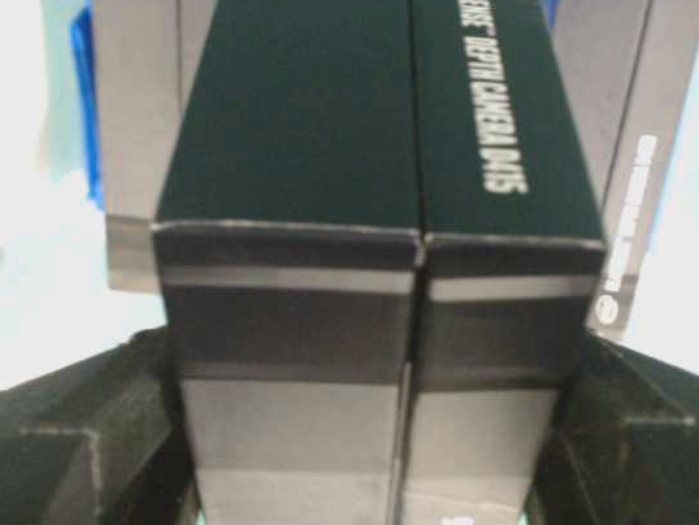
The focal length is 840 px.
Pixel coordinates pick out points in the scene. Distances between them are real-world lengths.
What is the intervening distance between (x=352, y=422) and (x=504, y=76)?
54 mm

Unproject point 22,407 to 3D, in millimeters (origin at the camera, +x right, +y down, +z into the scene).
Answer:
(-38, 17, 99)

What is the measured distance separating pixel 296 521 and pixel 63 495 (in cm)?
5.9

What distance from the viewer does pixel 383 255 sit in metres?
0.10

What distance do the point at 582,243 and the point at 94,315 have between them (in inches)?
12.84

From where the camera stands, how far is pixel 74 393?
0.10 m

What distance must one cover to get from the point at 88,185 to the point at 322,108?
318mm

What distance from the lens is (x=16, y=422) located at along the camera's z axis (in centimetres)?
9.4

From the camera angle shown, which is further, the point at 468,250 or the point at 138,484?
the point at 138,484

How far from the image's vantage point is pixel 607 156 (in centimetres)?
30.7

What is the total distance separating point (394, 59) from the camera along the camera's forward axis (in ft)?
0.40

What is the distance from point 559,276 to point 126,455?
0.06 meters

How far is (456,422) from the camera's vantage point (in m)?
0.12

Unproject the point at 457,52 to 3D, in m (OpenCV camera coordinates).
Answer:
(0.016, -0.031, 0.125)

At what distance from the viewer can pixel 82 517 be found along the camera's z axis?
91mm

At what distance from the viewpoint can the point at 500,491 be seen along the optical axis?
129 millimetres

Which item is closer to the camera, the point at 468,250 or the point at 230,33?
the point at 468,250

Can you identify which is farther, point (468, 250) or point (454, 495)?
point (454, 495)

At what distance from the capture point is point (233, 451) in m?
0.13

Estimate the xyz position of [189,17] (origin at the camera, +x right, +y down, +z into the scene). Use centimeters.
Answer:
(-5.6, -8.6, 30.0)

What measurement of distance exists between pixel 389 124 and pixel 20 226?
0.896ft
